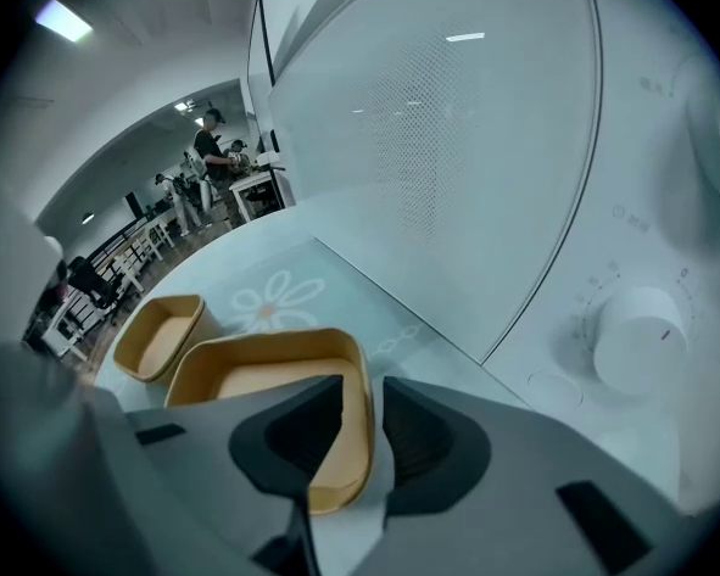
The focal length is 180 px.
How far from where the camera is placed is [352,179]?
0.14 metres

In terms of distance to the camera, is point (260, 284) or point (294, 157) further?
point (260, 284)

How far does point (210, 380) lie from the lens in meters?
0.14

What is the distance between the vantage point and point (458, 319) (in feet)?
0.40

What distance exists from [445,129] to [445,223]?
4.8cm

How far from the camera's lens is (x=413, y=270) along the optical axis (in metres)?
0.14

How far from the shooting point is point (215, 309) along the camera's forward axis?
0.24 metres

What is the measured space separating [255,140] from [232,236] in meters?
3.86

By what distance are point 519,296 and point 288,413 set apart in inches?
4.69

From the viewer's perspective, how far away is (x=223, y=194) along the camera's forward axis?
5.944 feet

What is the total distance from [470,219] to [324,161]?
0.15 m

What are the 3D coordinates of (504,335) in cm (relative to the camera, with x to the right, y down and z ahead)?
(8.7, 2.9, 9.1)

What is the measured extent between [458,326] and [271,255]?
1.092 ft

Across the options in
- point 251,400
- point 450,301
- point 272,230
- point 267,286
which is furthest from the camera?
point 272,230

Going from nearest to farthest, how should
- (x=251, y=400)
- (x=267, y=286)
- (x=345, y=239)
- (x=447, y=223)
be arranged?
(x=251, y=400), (x=447, y=223), (x=345, y=239), (x=267, y=286)

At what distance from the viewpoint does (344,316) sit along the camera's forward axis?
20.0cm

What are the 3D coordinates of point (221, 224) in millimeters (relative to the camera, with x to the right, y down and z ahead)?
(-2936, -1338, 3279)

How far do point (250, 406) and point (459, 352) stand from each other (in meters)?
0.16

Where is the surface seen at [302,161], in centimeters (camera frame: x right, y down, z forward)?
(-7.4, -16.1, 20.3)

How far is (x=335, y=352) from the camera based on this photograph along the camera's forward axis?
0.15 m

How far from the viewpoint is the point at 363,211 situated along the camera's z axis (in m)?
0.15

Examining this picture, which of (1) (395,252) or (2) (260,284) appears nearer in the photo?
(1) (395,252)

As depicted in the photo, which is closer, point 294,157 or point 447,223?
point 447,223
